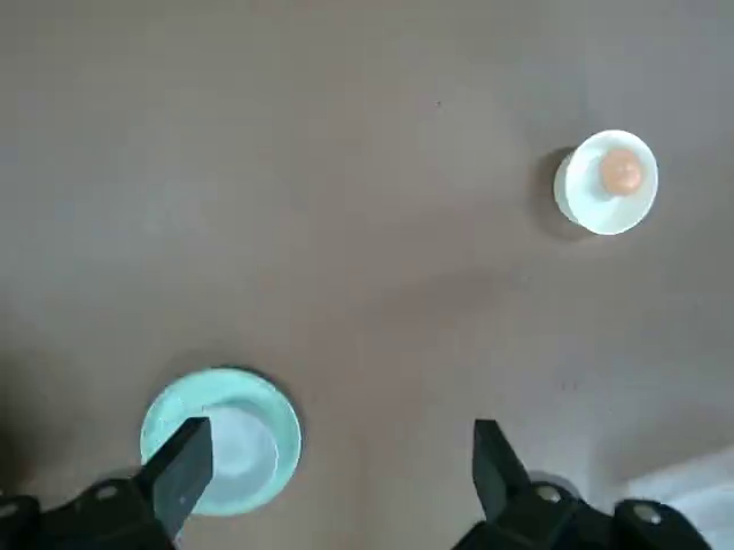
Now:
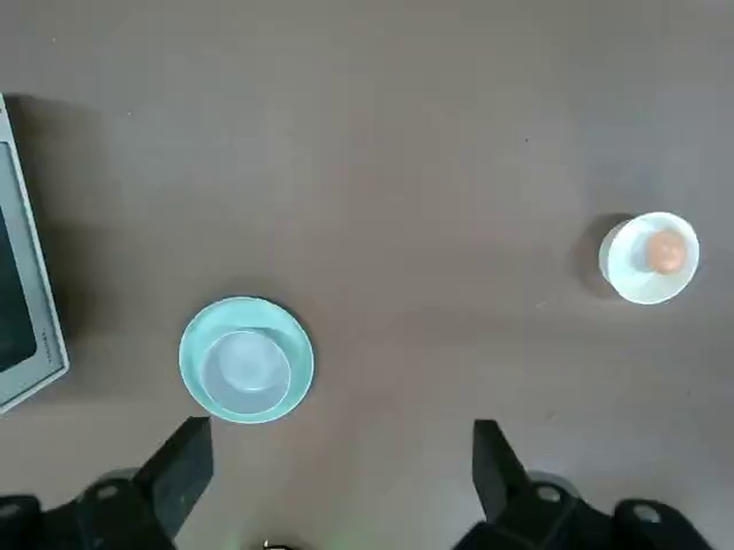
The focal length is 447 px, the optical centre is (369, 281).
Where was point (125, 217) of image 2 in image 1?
[31, 329]
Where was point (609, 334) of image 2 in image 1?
[594, 275]
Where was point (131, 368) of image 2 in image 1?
hidden
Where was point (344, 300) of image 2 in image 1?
[307, 336]
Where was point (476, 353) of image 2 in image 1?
[466, 343]
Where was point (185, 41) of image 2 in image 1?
[29, 114]
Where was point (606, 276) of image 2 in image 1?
[570, 217]
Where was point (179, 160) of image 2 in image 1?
[71, 247]
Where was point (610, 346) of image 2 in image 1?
[600, 287]
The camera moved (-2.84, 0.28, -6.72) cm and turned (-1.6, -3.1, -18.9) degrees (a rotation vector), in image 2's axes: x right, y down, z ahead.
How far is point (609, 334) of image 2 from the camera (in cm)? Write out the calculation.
Match in image 1: (594, 275)
Lens distortion: small
Corrected for the turn = (594, 275) rotated by (1.6, 3.1, 18.9) degrees = (616, 342)
Shift in y = 342 − 334 = 8 px, too small to triangulate
Depth ≈ 63.5 cm
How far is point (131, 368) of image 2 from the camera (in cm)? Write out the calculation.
Match in image 1: hidden, so can't triangulate
Depth ≈ 63.6 cm
